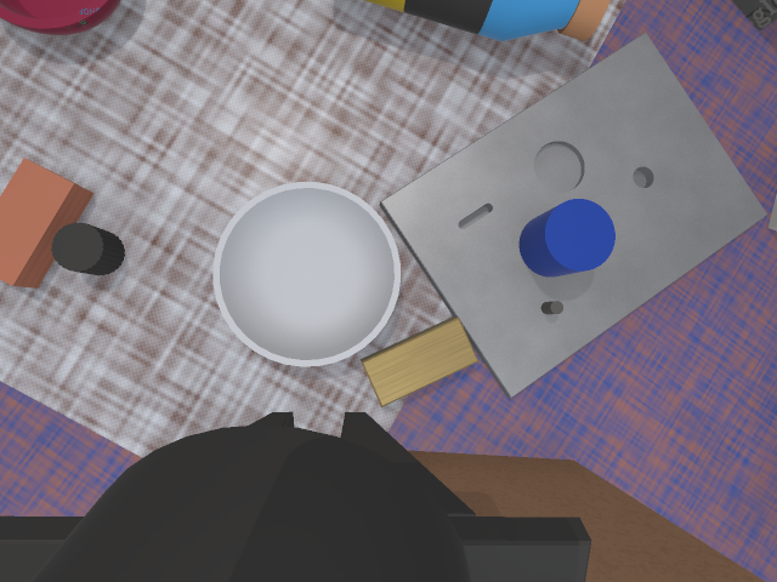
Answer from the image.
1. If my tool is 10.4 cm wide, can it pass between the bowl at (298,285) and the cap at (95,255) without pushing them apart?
no
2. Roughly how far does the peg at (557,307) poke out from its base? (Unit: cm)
1.1 cm
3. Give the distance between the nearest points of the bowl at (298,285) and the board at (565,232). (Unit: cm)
1.2 cm
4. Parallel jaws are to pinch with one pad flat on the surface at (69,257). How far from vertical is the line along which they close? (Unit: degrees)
0 degrees
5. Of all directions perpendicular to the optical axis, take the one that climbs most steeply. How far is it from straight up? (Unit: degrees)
84 degrees
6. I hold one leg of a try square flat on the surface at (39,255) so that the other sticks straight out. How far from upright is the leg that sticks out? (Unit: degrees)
89 degrees
